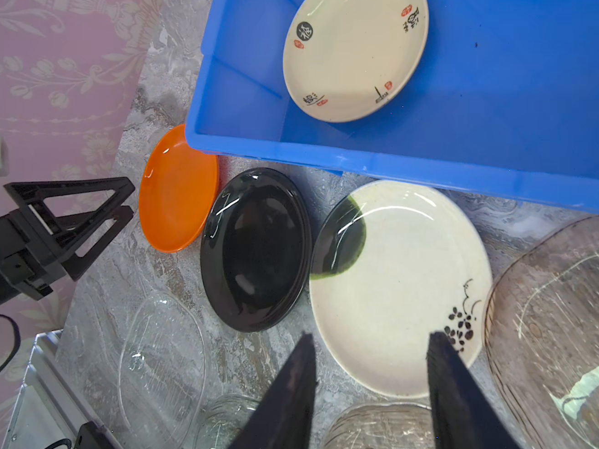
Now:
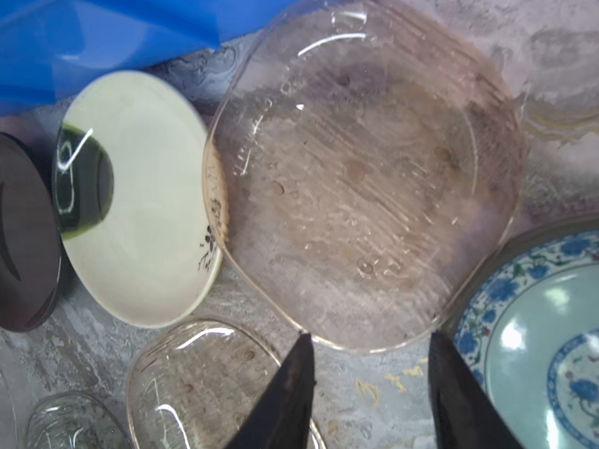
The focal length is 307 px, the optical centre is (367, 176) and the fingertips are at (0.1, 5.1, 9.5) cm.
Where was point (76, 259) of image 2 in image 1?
[315, 297]
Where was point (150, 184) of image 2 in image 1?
[397, 265]
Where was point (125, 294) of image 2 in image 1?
[345, 345]
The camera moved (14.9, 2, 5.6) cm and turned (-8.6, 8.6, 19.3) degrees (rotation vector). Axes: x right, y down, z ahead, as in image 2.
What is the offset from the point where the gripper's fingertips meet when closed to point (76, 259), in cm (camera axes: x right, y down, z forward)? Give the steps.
In image 1: (315, 297)
Lens distortion: small
Corrected for the turn = (315, 297) rotated by (8.6, -8.6, -19.3) degrees = (306, 267)
Shift in x = 306 - 76 = 230 px
Pixels from centre = 306 - 367 = -61 px
Depth = (focal length * move right - pixels from centre * move ahead) / shift = (307 * 14.9 - (-61) * 5.6) / 230 = (4574.3 - (-341.6)) / 230 = 4915.9 / 230 = 21.4 cm
Right of the camera ≈ -20.4 cm
Down from the camera ≈ 5.4 cm
From the fingertips = (right, down, depth) - fingertips = (-20.4, 5.4, 21.4) - (0.1, 5.1, 9.5) = (-20.5, 0.3, 11.9) cm
Between the fingers? no
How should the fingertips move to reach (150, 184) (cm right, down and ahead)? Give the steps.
In image 1: (397, 265)
Lens distortion: small
Corrected for the turn = (397, 265) rotated by (8.6, -8.6, -19.3) degrees = (371, 210)
Shift in x = 371 - 150 = 221 px
Pixels from centre = 371 - 367 = 4 px
Depth = (focal length * move right - pixels from centre * move ahead) / shift = (307 * 14.9 - 4 * 5.6) / 221 = (4574.3 - 22.4) / 221 = 4551.9 / 221 = 20.6 cm
Right of the camera = (x - centre x) * depth / focal length = (150 - 367) * 20.6 / 307 = -14.6 cm
Down from the camera = (y - centre y) * depth / focal length = (184 - 176) * 20.6 / 307 = 0.5 cm
From the fingertips = (right, down, depth) - fingertips = (-14.6, 0.5, 20.6) - (0.1, 5.1, 9.5) = (-14.7, -4.6, 11.1) cm
Between the fingers? no
